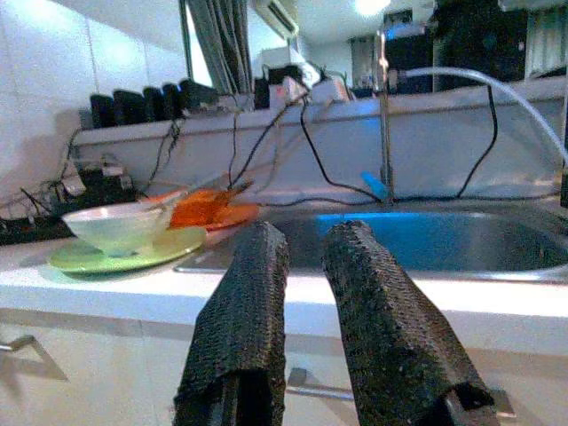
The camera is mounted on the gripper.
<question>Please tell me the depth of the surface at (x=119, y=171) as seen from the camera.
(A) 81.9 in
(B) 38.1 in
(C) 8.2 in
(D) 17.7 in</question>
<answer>B</answer>
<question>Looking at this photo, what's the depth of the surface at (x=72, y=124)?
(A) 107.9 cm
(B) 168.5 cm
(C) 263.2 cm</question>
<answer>A</answer>
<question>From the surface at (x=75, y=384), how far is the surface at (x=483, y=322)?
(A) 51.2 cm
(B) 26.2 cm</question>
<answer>A</answer>
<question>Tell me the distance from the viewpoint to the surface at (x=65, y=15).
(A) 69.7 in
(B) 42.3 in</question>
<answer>B</answer>
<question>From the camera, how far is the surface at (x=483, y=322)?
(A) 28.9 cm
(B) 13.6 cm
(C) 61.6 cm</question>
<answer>A</answer>
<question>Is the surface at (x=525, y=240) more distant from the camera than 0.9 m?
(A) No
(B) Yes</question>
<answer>A</answer>
